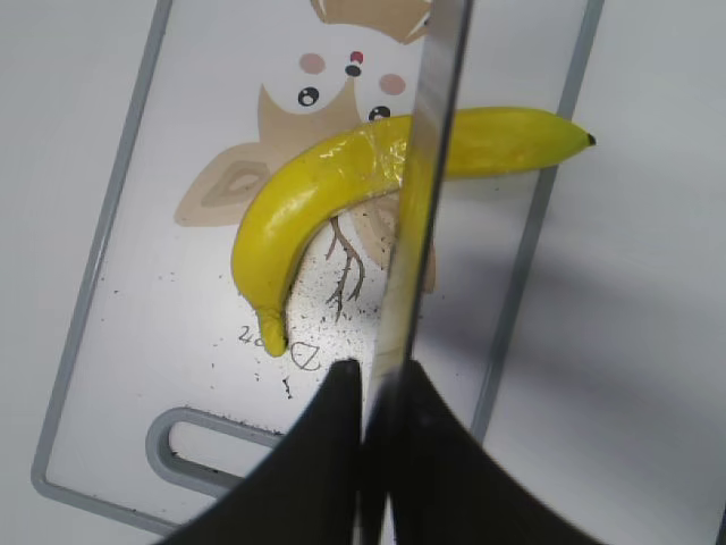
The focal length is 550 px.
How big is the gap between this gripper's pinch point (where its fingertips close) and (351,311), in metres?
0.170

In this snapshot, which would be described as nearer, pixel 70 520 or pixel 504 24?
pixel 504 24

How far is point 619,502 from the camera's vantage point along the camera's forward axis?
29.0 cm

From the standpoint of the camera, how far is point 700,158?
0.928 feet

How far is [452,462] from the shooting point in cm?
7.9

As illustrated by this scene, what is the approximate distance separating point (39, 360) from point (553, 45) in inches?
12.53

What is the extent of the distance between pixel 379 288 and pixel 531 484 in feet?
0.423

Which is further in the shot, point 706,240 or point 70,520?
point 70,520

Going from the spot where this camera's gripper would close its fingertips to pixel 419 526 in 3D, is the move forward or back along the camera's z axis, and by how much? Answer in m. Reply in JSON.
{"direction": "back", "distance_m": 0.057}

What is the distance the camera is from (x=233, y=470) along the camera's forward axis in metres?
0.300

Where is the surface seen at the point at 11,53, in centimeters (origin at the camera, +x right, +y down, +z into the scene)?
(-19.1, -10.9, 30.2)

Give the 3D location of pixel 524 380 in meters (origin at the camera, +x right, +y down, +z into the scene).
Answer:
(0.083, 0.065, 0.292)

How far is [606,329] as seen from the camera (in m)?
0.288

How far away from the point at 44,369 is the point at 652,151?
340 mm

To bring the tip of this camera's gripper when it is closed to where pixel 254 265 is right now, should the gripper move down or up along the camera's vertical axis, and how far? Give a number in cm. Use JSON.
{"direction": "up", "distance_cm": 2.8}

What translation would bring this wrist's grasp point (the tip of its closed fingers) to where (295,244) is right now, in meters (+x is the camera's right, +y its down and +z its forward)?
(-0.036, -0.038, 0.142)

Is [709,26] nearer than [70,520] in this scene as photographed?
Yes

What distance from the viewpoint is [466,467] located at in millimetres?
78

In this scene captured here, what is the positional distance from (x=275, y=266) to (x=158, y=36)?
0.458 ft

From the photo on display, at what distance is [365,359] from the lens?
0.290m

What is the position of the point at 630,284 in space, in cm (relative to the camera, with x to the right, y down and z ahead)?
(13.5, 1.4, 28.7)

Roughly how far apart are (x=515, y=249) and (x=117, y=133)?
218mm

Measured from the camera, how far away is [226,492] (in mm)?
297

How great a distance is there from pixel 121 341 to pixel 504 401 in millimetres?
205

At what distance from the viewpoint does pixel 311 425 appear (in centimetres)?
9.0
